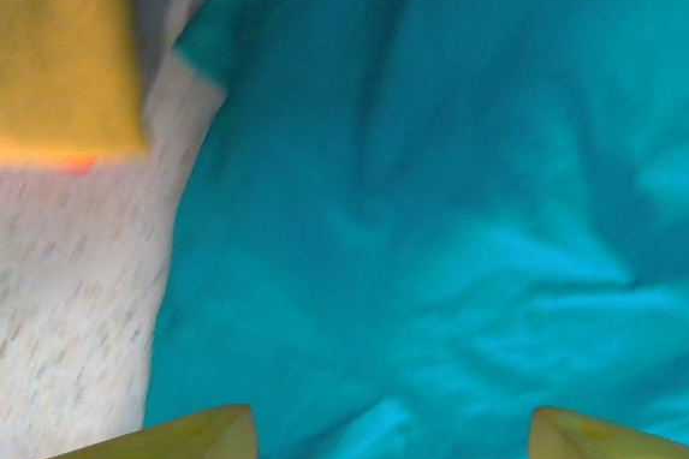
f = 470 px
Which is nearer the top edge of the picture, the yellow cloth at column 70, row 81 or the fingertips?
The yellow cloth at column 70, row 81.
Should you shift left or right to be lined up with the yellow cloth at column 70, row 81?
Left.
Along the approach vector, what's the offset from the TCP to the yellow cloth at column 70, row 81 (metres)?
0.075 m.
